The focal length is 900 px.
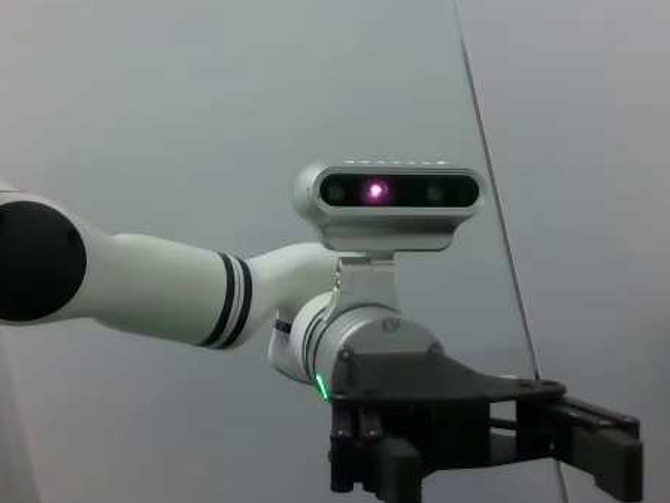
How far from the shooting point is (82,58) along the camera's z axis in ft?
2.12

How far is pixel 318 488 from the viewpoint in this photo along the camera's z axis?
65.7 cm

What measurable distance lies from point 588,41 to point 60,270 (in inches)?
16.86

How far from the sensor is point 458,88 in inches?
25.81

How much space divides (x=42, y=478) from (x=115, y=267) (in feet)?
0.92

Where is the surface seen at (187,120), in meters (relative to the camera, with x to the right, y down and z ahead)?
(-0.107, -0.095, 0.648)

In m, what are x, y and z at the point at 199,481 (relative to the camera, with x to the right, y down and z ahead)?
(-0.097, 0.164, 0.654)

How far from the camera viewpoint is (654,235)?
66.5 centimetres

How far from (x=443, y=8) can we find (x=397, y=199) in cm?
28.8

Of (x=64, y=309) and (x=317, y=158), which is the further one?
(x=317, y=158)

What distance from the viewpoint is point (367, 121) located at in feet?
2.14

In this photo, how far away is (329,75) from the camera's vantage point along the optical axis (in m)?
0.65

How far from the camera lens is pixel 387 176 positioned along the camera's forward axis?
41.3 cm

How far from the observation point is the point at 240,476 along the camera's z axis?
655mm

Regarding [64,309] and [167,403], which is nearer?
[64,309]

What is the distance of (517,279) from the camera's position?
0.66 m

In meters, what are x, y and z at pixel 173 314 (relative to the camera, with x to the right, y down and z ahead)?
(-0.083, 0.032, 0.466)

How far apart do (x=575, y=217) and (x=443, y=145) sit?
109 mm

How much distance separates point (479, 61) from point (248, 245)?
215mm

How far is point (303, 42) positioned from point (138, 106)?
0.421 feet

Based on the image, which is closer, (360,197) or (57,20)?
(360,197)
